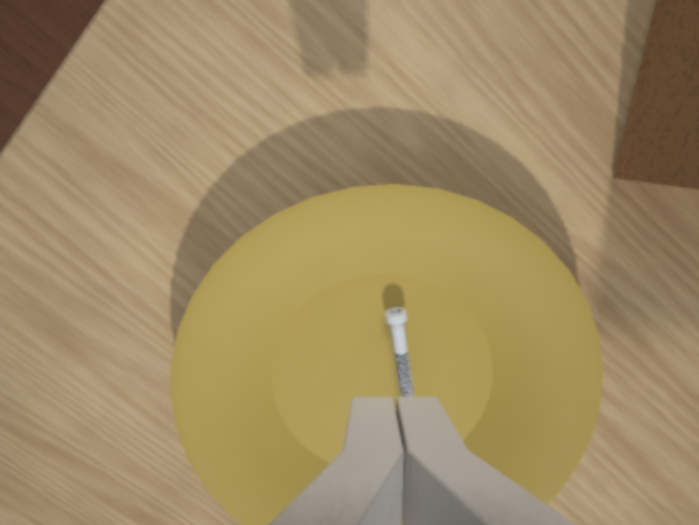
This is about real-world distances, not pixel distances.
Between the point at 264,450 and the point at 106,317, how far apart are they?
0.08m

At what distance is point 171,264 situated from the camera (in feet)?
0.54

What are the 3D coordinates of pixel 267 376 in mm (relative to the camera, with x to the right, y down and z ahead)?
(-31, 43, 171)

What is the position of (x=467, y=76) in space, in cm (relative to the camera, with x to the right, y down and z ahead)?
(3.9, -6.1, 14.9)

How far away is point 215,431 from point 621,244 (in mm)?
162

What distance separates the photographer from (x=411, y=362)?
0.561 feet

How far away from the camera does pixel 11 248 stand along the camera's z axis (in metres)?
0.16

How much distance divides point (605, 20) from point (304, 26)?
0.315 feet

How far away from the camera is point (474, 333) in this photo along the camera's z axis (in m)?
0.17

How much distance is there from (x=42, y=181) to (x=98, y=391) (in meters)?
0.08

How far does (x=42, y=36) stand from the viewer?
0.80 m

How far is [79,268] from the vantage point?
0.537 ft

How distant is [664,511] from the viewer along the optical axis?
19.5 cm

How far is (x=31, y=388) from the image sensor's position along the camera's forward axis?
176 mm
